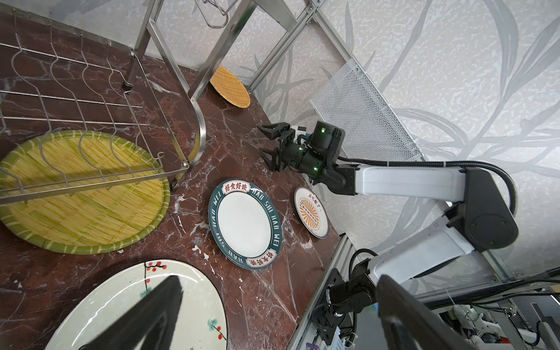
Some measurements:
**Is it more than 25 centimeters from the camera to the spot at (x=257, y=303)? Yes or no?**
Yes.

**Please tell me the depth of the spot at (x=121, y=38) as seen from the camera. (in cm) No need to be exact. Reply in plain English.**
Relative to the camera, the spot at (x=121, y=38) sits at a depth of 47 centimeters.

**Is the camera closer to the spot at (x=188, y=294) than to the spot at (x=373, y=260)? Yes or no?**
Yes.

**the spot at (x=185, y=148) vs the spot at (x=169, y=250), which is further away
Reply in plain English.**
Comparing how far the spot at (x=185, y=148) and the spot at (x=169, y=250) are from the camera, the farther is the spot at (x=185, y=148).

